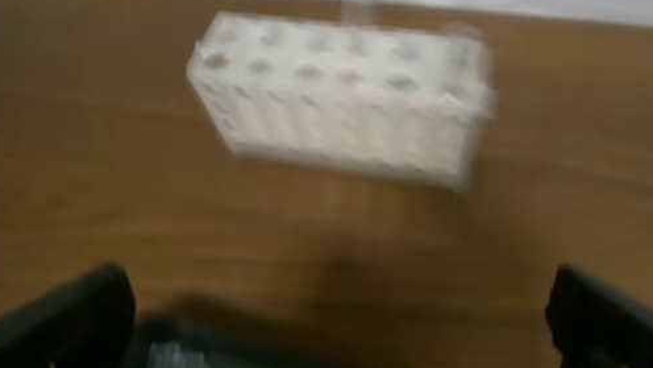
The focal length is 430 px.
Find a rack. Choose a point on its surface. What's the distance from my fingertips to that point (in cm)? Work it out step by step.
Where the fingertips would meet: at (343, 287), depth ≈ 9.8 cm
Rack: at (341, 96), depth ≈ 27.0 cm
Forward = object depth − fingertip depth = 27.0 − 9.8 = 17.2 cm
Right of the fingertips ≈ 0.0 cm
Down from the fingertips ≈ -6.8 cm
Straight-line distance = √(forward² + right² + down²) = √(17.2² + 0.0² + (-6.8)²) = 18.5 cm
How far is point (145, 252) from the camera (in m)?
0.31
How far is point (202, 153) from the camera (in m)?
0.36
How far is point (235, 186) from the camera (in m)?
0.34
